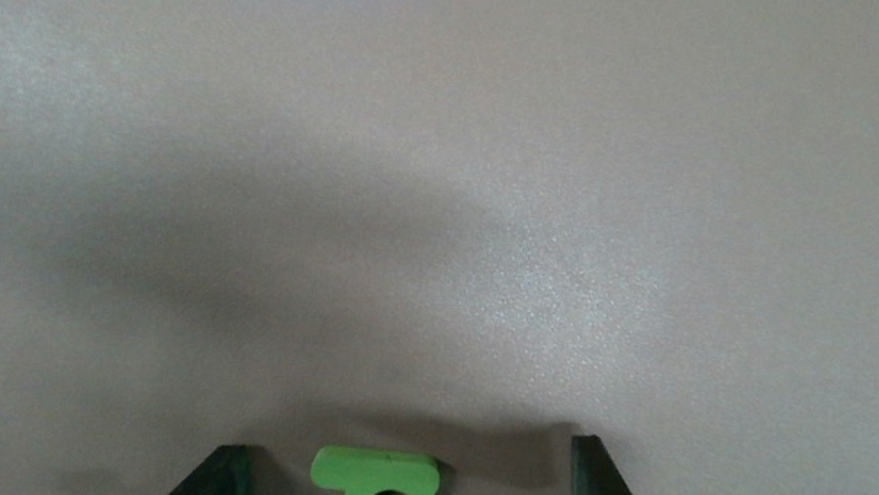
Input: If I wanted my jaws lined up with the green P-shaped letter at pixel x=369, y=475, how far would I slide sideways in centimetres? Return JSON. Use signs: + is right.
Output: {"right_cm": -1}
